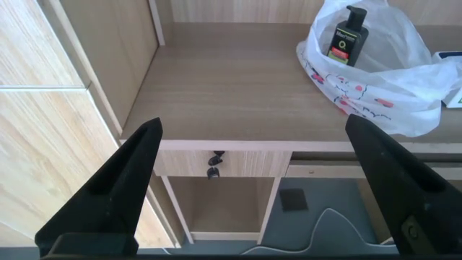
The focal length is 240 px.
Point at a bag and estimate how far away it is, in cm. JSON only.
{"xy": [382, 73], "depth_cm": 39.2}
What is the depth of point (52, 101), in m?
0.361
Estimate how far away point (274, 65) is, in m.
0.579
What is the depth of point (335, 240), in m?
1.018
